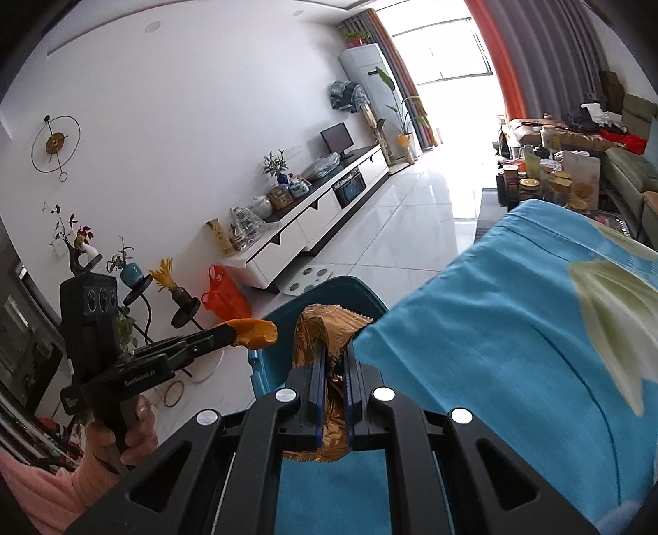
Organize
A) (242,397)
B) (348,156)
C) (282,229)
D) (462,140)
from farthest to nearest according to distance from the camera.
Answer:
(462,140) > (348,156) > (282,229) > (242,397)

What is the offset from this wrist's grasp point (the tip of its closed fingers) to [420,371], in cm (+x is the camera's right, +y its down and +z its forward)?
(6.6, 2.8, 4.6)

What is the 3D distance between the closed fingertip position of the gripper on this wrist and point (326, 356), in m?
0.03

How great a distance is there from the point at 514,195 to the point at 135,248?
2.04 meters

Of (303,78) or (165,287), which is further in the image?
(303,78)

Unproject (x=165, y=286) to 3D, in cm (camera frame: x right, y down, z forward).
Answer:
(-99.0, 0.9, 127.6)

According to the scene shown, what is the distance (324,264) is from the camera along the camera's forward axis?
1799 mm

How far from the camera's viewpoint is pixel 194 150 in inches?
56.81

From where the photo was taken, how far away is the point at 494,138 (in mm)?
2518

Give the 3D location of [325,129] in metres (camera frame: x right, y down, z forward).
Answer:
(-0.069, -1.654, 2.327)

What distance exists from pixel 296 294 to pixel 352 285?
1.30 metres

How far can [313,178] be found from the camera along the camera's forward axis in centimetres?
212.3

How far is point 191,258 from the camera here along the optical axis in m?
1.55

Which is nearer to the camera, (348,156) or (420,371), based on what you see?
(420,371)

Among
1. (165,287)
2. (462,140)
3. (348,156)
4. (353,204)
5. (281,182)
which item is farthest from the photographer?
(462,140)

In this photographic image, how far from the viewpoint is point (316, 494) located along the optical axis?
0.424 feet

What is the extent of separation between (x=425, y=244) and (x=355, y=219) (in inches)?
32.01

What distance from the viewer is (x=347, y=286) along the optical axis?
0.39 metres

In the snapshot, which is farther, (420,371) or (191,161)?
(191,161)

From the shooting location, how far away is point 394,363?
19.0cm

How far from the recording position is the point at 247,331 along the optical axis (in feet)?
0.70

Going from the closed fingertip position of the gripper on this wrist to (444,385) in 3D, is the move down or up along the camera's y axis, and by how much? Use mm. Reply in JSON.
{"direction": "down", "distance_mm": 35}

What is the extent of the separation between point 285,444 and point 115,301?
0.25 metres

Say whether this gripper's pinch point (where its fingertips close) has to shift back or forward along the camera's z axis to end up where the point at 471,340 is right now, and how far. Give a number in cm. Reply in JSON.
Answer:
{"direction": "forward", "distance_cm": 4.4}

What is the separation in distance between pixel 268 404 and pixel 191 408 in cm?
162.5

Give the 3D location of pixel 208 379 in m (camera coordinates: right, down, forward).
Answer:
(-0.779, 0.598, 1.390)

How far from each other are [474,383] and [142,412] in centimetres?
26.8
